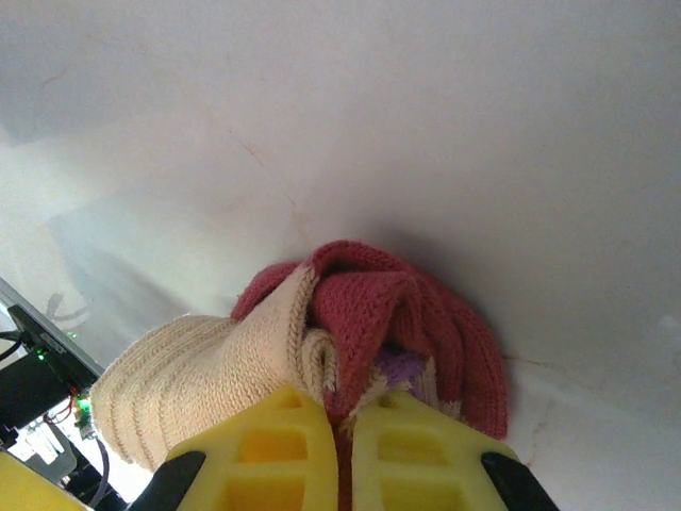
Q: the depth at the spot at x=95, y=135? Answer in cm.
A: 15.5 cm
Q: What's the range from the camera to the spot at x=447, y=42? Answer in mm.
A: 67 mm
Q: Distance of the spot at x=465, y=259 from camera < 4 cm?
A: No
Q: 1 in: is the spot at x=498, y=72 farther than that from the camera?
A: Yes
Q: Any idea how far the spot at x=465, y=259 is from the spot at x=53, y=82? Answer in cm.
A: 16.3 cm
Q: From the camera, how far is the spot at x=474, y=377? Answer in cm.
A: 8.9 cm
